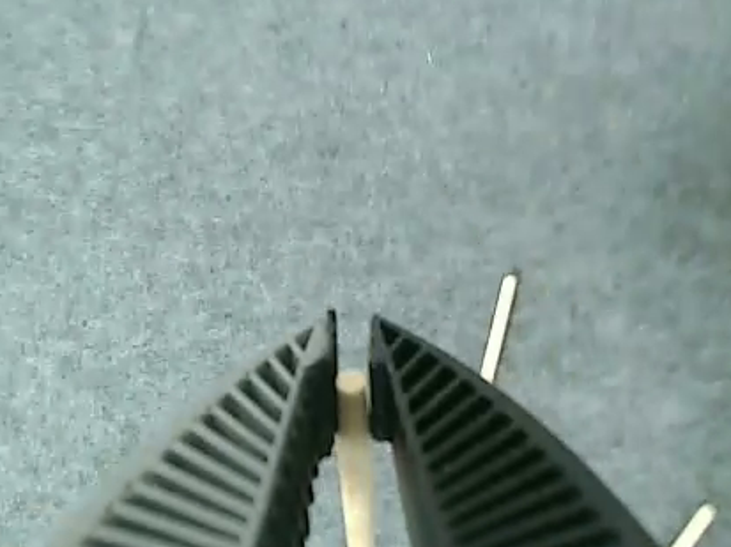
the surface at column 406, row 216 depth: 13.8 in
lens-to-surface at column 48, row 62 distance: 17.1 in
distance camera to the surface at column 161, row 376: 14.8 in
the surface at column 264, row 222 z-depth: 14.6 in
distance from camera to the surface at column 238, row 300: 14.5 in
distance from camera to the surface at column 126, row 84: 16.3 in
